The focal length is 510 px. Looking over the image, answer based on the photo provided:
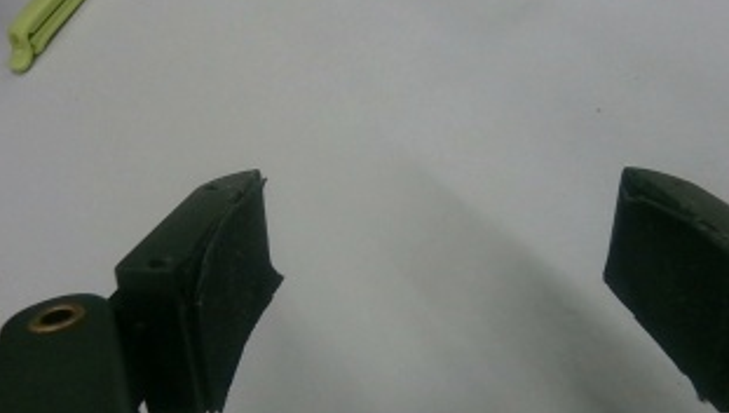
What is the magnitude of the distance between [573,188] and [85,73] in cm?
21.2

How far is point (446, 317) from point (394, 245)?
0.089 ft

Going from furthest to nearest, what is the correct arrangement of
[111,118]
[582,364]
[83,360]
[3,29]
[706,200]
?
1. [3,29]
2. [111,118]
3. [582,364]
4. [706,200]
5. [83,360]

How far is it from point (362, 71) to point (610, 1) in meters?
0.088

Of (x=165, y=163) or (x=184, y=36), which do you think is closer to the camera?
(x=165, y=163)

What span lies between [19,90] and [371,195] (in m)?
0.187

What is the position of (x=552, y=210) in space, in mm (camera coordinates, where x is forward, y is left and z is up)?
(139, -53, -1)

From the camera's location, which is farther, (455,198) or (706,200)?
(455,198)

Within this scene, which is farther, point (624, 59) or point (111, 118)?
point (111, 118)

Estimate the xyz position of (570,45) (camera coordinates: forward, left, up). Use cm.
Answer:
(16.2, -6.8, 5.2)

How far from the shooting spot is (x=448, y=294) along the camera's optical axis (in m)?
0.137

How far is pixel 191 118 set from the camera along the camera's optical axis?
0.661 feet

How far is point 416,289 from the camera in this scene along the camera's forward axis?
5.57 inches

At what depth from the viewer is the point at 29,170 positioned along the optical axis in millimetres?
217

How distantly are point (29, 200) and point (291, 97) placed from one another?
11.3cm

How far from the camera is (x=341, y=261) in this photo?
15.3 centimetres

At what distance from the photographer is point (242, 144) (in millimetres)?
187

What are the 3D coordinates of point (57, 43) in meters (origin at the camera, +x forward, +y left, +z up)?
(0.251, 0.144, 0.077)

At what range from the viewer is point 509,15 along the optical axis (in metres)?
0.176

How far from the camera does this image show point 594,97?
0.150 meters

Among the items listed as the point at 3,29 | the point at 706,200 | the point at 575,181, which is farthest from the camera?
the point at 3,29

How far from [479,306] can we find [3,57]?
0.852ft

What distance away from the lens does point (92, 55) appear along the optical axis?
0.786 ft
